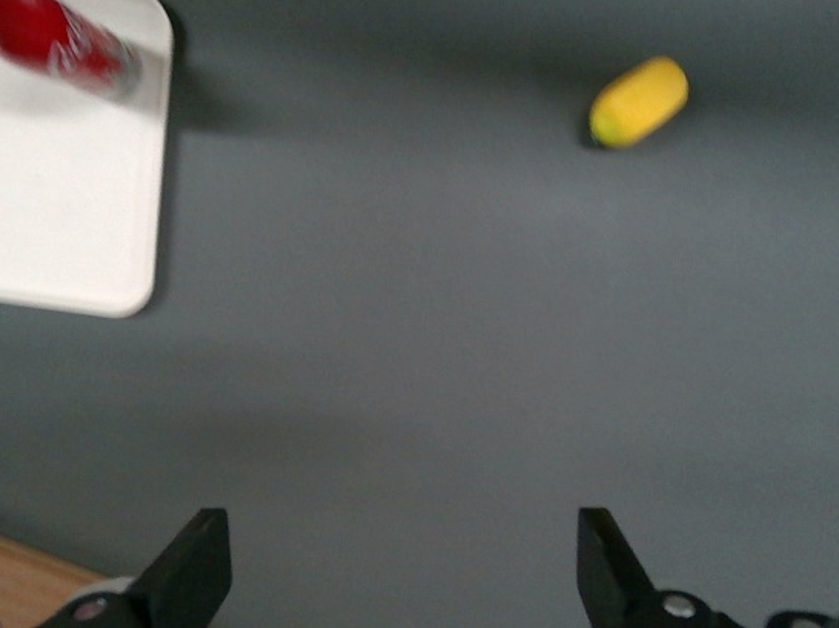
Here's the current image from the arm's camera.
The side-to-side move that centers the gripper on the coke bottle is 235 millimeters to the left.
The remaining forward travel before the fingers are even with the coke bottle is 229 millimeters.
